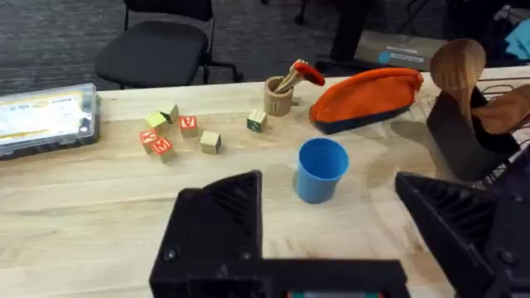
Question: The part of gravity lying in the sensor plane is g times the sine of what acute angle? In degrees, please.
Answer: 35

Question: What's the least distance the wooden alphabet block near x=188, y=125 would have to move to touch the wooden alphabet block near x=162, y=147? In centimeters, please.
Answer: 3

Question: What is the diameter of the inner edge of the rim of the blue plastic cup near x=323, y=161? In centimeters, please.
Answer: 7

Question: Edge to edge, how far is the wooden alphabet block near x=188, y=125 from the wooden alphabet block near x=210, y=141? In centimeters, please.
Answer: 2

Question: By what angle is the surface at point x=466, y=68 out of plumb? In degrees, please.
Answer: 24

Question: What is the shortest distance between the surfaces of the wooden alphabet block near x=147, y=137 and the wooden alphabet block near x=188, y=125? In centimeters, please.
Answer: 4

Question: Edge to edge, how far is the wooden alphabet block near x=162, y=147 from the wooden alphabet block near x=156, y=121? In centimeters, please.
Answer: 3

